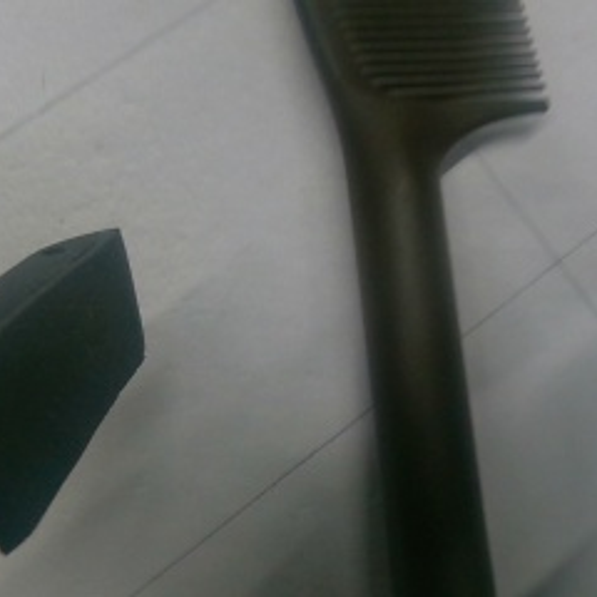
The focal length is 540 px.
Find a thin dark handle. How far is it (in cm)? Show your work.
Location: (436, 528)
Edge pixels: (371, 381), (462, 370)
Apparent size = √((462 − 371)² + (381 − 370)²) = 92 px
Real size ≈ 1.8 cm
Distance = focal length × real size ÷ apparent size = 540 × 1.8 ÷ 92 = 10.6 cm
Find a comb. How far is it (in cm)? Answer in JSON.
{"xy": [426, 63], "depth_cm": 11.6}
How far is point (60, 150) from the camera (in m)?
0.12
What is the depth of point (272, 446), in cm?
11.3
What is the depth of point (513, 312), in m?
0.12
